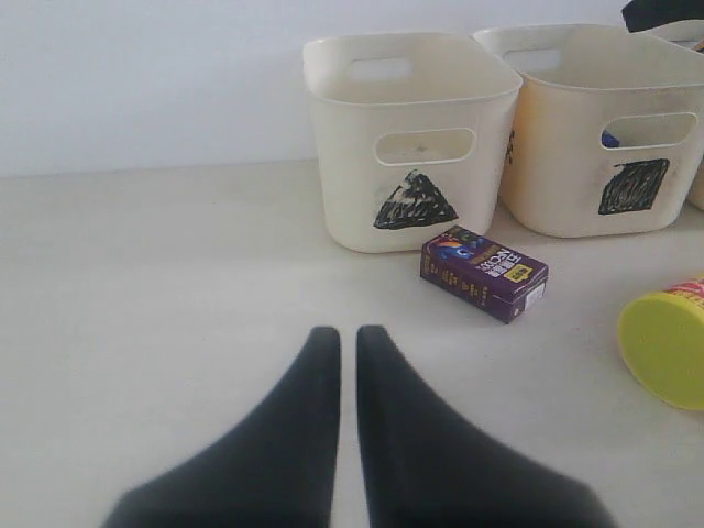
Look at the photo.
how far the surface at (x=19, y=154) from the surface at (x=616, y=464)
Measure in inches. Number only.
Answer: 26.3
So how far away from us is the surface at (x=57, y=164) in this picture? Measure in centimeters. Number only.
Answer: 64.9
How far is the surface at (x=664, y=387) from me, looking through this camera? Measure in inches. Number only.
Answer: 13.0
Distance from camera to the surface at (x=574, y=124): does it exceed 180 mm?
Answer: Yes
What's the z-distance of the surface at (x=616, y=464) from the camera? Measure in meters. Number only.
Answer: 0.299
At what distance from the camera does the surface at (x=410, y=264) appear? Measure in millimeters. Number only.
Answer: 472
